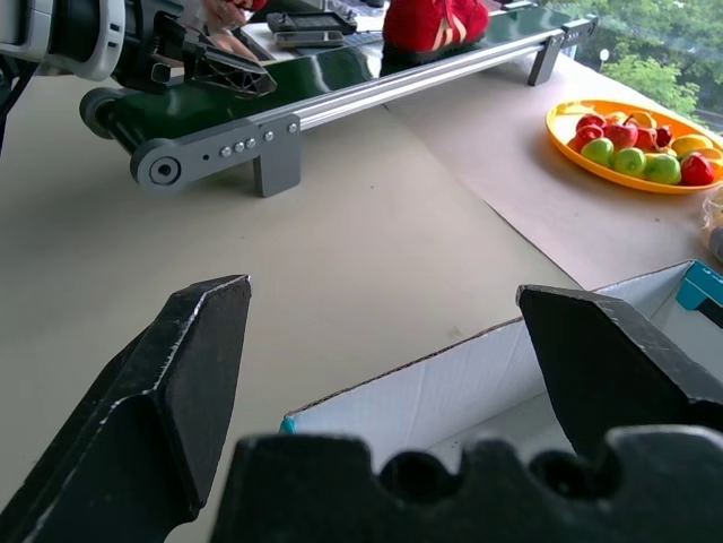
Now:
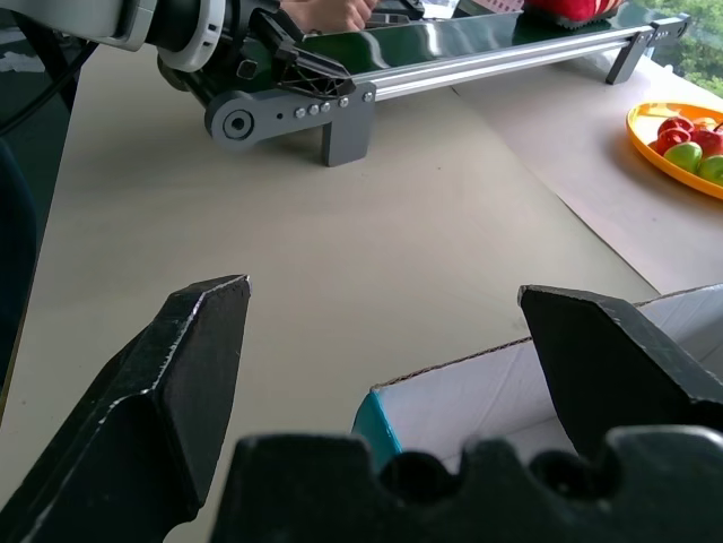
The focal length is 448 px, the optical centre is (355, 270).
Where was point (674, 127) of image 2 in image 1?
[589, 124]
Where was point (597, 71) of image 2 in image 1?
[520, 74]
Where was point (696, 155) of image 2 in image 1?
[608, 150]
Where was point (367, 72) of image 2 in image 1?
[290, 104]
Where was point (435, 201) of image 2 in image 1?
[369, 220]
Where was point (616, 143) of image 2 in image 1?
[538, 143]
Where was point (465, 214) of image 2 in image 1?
[399, 230]
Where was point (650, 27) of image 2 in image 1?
[560, 30]
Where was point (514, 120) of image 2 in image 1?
[442, 130]
